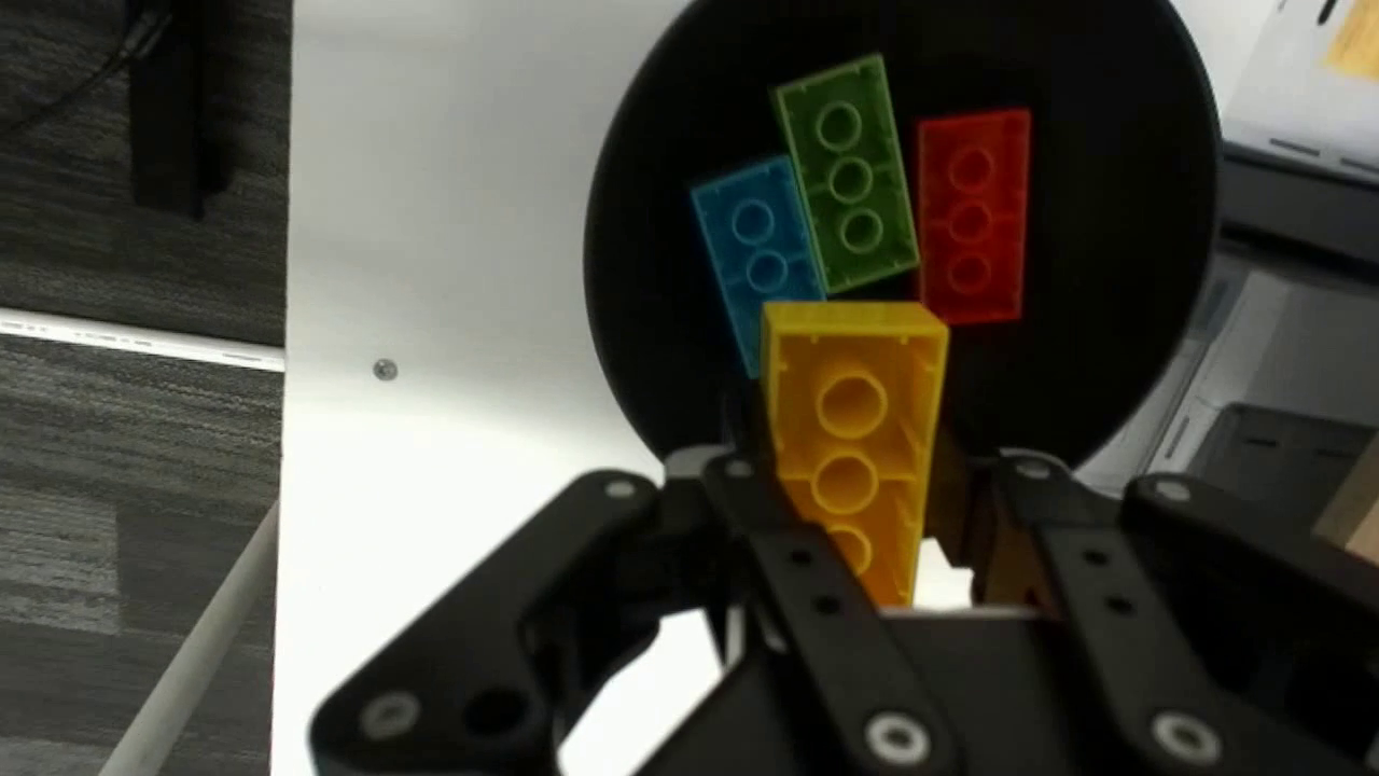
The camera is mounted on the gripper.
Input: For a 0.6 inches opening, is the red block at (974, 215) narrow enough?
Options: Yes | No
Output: No
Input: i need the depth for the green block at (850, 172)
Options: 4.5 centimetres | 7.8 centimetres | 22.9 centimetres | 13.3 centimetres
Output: 22.9 centimetres
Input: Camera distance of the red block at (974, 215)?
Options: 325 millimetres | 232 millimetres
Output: 232 millimetres
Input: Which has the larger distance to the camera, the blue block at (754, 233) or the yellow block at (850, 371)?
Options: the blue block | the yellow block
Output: the blue block
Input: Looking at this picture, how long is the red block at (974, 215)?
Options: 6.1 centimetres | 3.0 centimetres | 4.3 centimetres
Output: 6.1 centimetres
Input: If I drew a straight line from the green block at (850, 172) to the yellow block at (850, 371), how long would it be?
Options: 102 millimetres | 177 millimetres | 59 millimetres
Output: 102 millimetres
